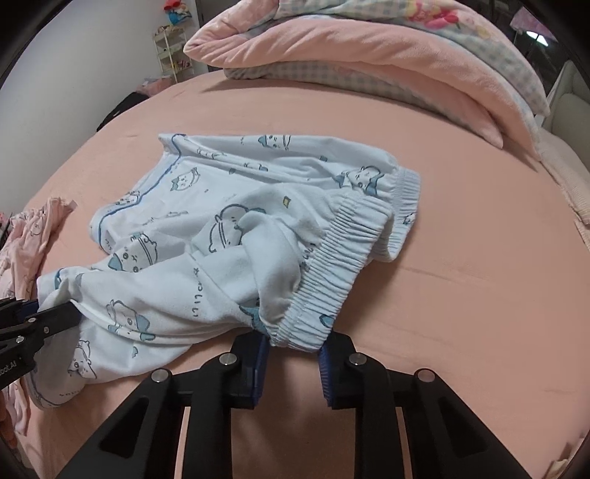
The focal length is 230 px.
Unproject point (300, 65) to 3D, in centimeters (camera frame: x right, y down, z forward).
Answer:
(2.1, -54.4, 48.3)

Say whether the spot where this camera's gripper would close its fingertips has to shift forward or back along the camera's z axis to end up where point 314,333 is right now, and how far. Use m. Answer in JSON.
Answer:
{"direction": "back", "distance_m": 0.033}

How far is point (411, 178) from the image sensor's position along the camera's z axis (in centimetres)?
15.2

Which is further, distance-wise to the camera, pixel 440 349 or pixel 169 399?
pixel 440 349

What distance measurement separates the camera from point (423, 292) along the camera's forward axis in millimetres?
140

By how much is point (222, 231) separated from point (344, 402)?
0.351ft

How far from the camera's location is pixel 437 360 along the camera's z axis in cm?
11.1

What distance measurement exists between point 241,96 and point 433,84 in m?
0.459

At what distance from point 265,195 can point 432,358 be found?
0.144 m

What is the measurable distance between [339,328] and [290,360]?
35 mm

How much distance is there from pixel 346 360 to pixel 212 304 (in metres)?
0.068

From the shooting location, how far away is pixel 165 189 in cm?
19.8

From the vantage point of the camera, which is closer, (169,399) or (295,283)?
(169,399)

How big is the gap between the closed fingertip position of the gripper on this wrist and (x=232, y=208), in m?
0.074

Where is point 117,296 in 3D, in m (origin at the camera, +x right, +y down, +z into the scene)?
(-0.107, 0.025, 0.106)

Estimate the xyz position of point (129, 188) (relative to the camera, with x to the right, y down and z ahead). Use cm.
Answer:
(-22.9, -9.2, 24.7)

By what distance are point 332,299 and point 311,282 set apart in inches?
0.49

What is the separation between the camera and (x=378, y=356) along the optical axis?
0.389 ft

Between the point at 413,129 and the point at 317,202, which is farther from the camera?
the point at 413,129

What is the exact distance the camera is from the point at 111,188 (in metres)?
0.259

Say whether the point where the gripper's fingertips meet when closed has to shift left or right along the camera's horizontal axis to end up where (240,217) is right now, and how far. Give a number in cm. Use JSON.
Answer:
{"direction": "left", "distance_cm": 3.1}

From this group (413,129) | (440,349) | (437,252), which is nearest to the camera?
(440,349)

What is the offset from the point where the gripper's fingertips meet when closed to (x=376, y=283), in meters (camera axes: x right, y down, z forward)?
(0.056, -0.017, 0.018)

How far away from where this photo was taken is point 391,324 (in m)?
0.129

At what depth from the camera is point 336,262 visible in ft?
0.344

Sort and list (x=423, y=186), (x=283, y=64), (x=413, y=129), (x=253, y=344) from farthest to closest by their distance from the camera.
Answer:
(x=283, y=64) > (x=413, y=129) > (x=423, y=186) > (x=253, y=344)

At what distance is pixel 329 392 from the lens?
71mm
